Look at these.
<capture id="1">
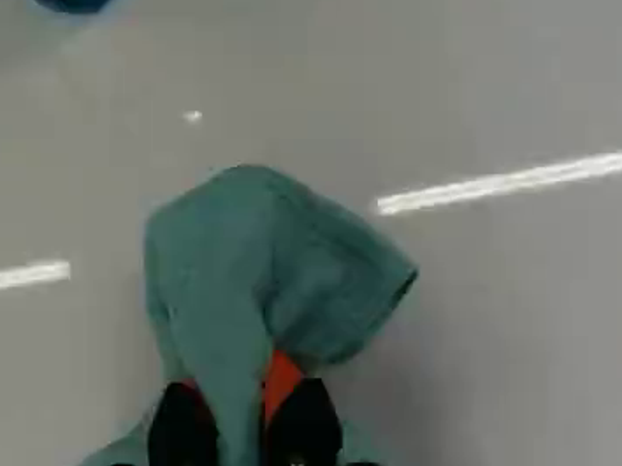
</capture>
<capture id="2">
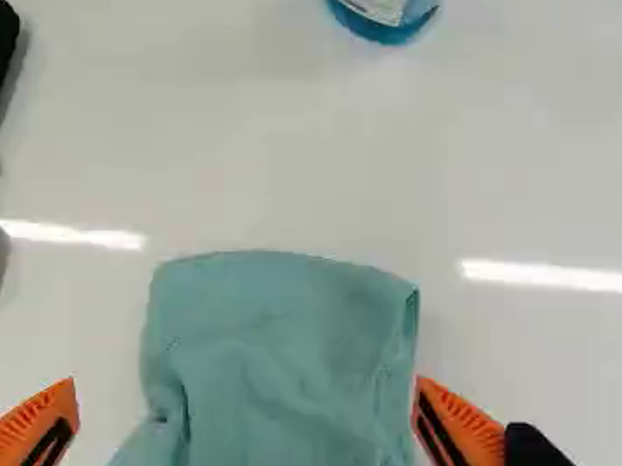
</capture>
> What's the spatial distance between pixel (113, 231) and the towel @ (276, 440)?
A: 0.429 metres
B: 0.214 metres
B: 0.214 metres
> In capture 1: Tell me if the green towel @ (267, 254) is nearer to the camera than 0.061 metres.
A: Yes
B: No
B: No
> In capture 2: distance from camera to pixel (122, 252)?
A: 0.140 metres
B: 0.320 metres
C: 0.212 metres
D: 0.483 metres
B: 0.320 metres
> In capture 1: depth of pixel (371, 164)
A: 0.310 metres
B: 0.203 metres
A: 0.310 metres
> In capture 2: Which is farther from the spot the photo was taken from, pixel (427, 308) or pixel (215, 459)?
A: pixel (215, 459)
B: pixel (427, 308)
B: pixel (427, 308)
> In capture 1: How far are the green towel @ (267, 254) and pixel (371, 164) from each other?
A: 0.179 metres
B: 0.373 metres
A: 0.179 metres
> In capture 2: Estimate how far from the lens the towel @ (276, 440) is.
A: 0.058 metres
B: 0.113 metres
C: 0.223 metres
C: 0.223 metres
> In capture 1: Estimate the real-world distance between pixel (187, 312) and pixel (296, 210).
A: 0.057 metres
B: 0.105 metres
A: 0.057 metres
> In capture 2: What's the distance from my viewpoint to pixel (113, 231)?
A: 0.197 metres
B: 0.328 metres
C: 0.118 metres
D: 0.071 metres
B: 0.328 metres
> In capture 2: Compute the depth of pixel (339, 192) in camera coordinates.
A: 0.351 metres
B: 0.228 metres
A: 0.351 metres
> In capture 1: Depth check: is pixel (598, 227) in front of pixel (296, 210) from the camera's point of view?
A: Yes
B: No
B: No
